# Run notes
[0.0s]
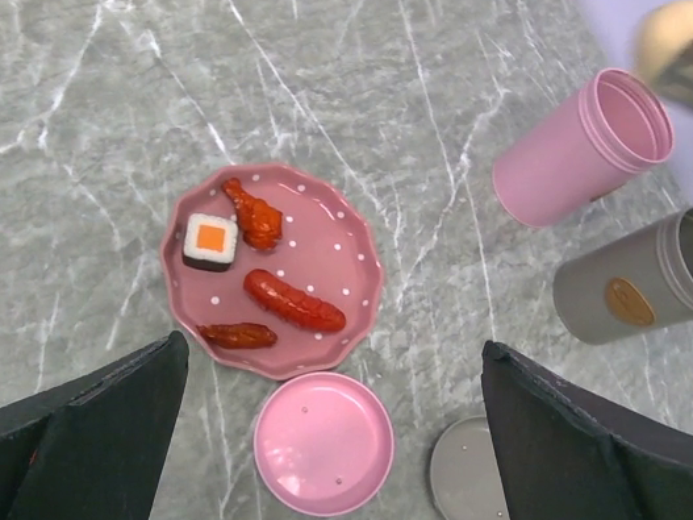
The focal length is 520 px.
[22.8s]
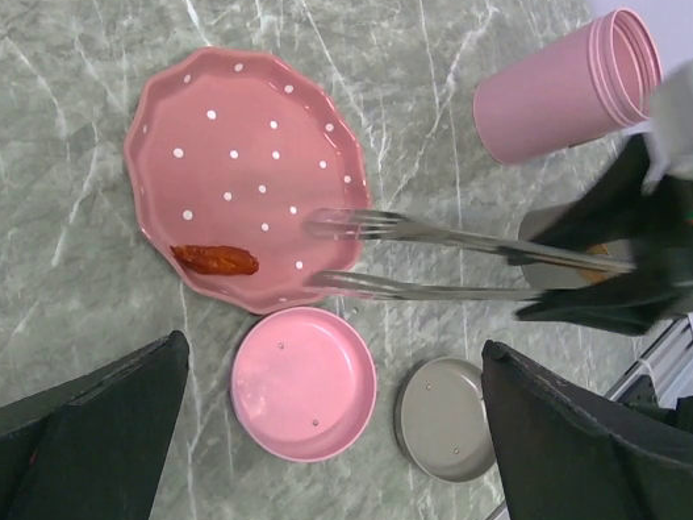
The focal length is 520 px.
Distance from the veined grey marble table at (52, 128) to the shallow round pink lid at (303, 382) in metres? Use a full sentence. The veined grey marble table at (52, 128) lies at a distance from the shallow round pink lid at (303, 382) of about 0.242m.
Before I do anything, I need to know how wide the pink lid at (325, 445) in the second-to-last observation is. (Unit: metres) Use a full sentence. The span of the pink lid at (325, 445) in the second-to-last observation from edge to edge is 0.112m.
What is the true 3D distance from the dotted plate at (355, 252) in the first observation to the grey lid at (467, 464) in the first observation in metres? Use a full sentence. A straight line from the dotted plate at (355, 252) in the first observation to the grey lid at (467, 464) in the first observation would be 0.225m long.
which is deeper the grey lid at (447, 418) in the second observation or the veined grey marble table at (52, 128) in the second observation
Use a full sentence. Seen from the camera, of the grey lid at (447, 418) in the second observation and the veined grey marble table at (52, 128) in the second observation the further one is the grey lid.
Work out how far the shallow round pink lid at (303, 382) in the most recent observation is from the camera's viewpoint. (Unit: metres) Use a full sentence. The shallow round pink lid at (303, 382) in the most recent observation has a depth from the camera of 0.398m.
